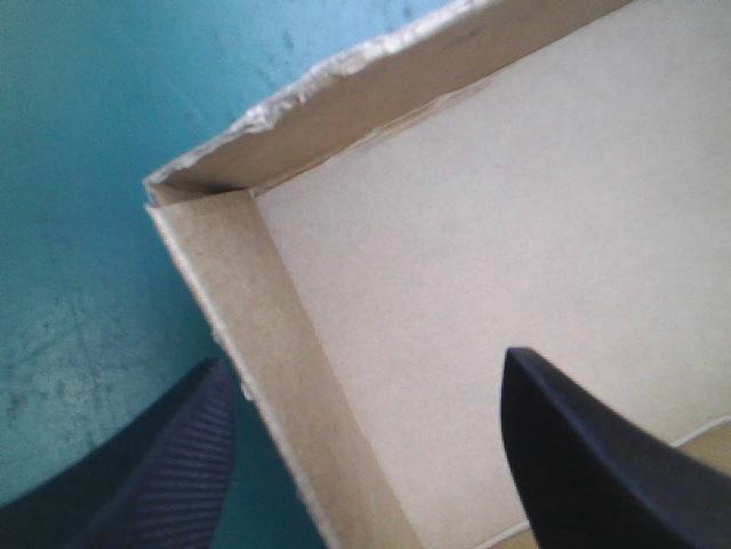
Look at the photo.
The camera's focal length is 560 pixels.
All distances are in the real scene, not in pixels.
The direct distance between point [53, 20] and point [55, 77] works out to 2.3 cm.
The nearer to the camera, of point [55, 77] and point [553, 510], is point [553, 510].
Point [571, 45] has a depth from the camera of 24.2 cm.
